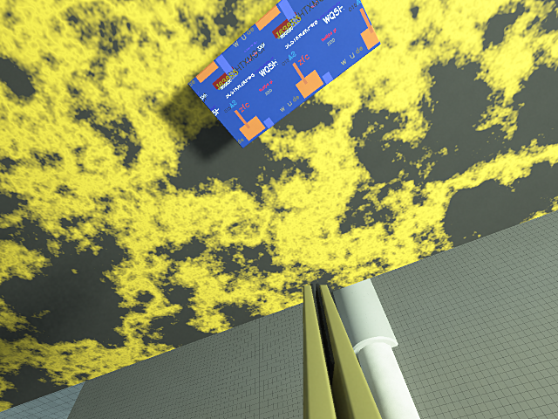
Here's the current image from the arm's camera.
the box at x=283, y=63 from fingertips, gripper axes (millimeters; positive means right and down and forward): (-3, -60, 191)
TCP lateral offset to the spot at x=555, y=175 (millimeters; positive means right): 353
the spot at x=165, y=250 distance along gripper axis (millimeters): 251
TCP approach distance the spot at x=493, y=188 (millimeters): 260
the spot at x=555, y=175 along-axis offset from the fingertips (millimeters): 262
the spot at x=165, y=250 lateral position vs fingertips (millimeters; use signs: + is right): -163
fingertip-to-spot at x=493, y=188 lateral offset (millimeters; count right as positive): 275
